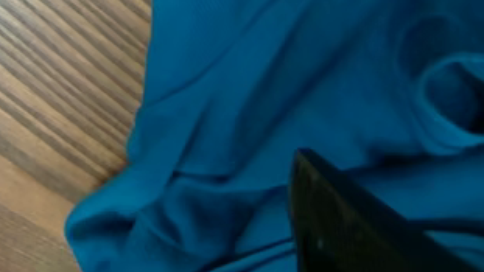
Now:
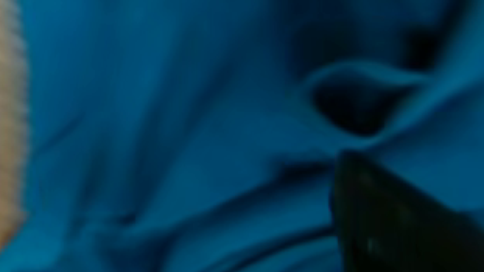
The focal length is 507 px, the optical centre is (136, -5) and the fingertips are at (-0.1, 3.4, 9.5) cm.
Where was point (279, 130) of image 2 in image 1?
[383, 117]
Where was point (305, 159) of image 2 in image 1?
[404, 148]
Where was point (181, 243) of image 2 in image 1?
[267, 209]
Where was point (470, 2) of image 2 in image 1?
out of view
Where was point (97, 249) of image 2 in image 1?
[183, 202]
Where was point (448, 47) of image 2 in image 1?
out of view
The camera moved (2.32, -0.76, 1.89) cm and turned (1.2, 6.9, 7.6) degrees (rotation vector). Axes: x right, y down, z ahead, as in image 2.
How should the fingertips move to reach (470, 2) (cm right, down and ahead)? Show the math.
Match in image 1: out of view, so can't triangulate
Depth by eye ≈ 19.4 cm
Right of the camera = (x - centre x) × depth / focal length = (470 - 136) × 19.4 / 507 = 12.8 cm
Down from the camera = (y - centre y) × depth / focal length = (2 - (-5)) × 19.4 / 507 = 0.3 cm
Offset = (right, down, depth) - fingertips = (12.8, 0.3, 19.4) - (-0.1, 3.4, 9.5) = (12.9, -3.1, 9.9) cm
Between the fingers? no
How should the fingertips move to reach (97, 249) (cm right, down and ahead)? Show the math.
Match in image 1: (183, 202)
Lens distortion: small
Corrected for the turn = (183, 202) rotated by (-1.2, -6.9, -7.6) degrees = (150, 209)
Shift in x = 150 - 97 = 53 px
Pixels from centre = 150 - 136 = 14 px
Depth = (focal length × move right - pixels from centre × move ahead) / shift = (507 × 2.32 - 14 × 1.89) / 53 = (1176.24 - 26.46) / 53 = 1149.78 / 53 = 21.7 cm
Right of the camera = (x - centre x) × depth / focal length = (97 - 136) × 21.7 / 507 = -1.7 cm
Down from the camera = (y - centre y) × depth / focal length = (249 - (-5)) × 21.7 / 507 = 10.9 cm
Offset = (right, down, depth) - fingertips = (-1.7, 10.9, 21.7) - (-0.1, 3.4, 9.5) = (-1.6, 7.5, 12.2) cm
Between the fingers? no
